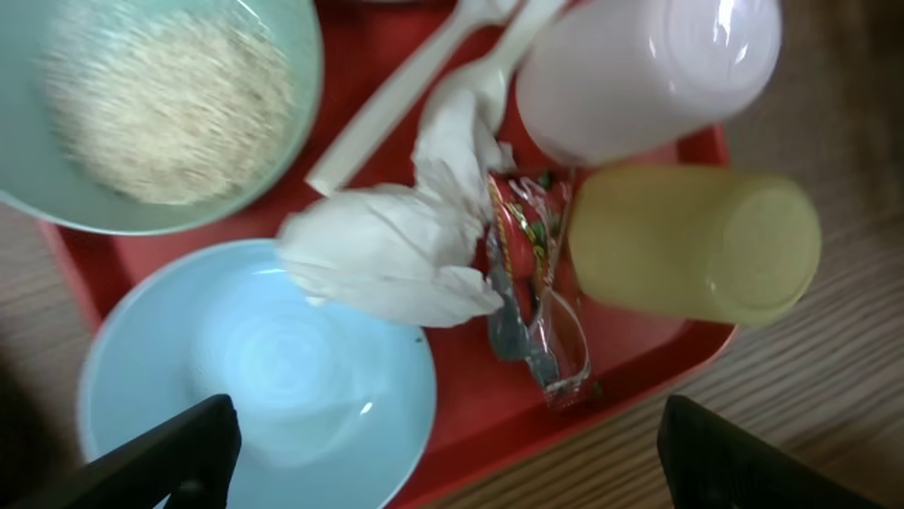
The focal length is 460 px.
To help a person at the camera spot the white cup, should I tell them it's right or left of the white tissue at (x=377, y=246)?

right

After a 180-degree roll of the camera about its lens axis, is the white cup pictured to the right or left of the white tissue?

left

